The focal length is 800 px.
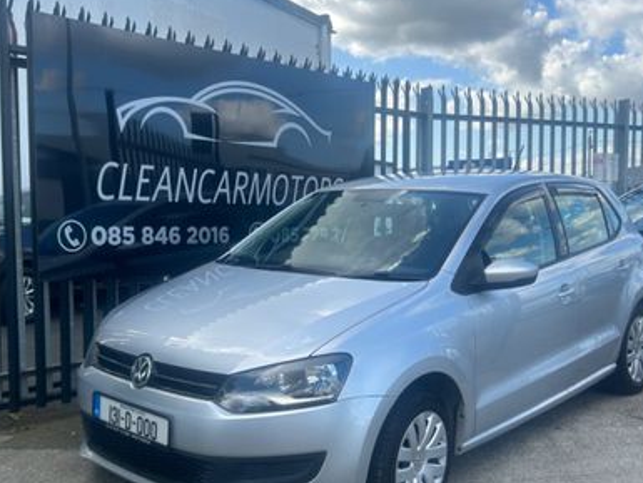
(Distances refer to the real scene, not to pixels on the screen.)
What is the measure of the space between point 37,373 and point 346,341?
2.79m

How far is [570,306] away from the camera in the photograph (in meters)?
4.84

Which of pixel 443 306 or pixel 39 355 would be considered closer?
pixel 443 306

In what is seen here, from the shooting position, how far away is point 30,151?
16.2ft

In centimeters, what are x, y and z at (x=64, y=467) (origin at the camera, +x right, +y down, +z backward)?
(-140, 122, -422)

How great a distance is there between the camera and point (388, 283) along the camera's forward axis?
3.83 metres

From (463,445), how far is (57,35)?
344 centimetres

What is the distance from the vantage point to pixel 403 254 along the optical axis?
4.14 m

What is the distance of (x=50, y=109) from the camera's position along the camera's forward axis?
498 cm

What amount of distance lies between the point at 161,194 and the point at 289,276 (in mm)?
1932

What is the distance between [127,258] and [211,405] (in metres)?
2.58

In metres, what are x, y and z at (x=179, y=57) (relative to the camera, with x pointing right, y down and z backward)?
(-1.03, -1.33, -5.83)

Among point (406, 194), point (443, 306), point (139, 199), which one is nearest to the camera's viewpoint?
point (443, 306)

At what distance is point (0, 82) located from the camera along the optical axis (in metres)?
4.93

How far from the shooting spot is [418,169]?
27.1 feet

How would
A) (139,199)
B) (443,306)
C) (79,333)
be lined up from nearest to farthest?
(443,306) → (139,199) → (79,333)

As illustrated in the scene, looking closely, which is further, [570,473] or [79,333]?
[79,333]

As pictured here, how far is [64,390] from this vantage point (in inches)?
209

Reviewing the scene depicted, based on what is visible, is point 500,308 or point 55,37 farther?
point 55,37

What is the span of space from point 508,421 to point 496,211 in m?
1.12

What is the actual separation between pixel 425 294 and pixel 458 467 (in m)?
1.22

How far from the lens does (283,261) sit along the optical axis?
443 centimetres

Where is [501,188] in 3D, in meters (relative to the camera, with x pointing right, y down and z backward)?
(1.01, -0.30, -4.66)
